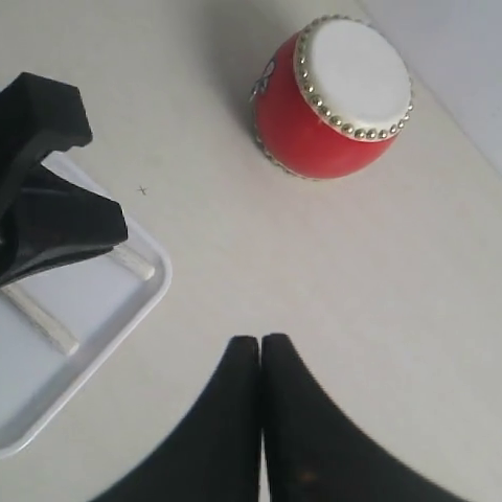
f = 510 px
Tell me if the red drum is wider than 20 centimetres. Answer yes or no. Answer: no
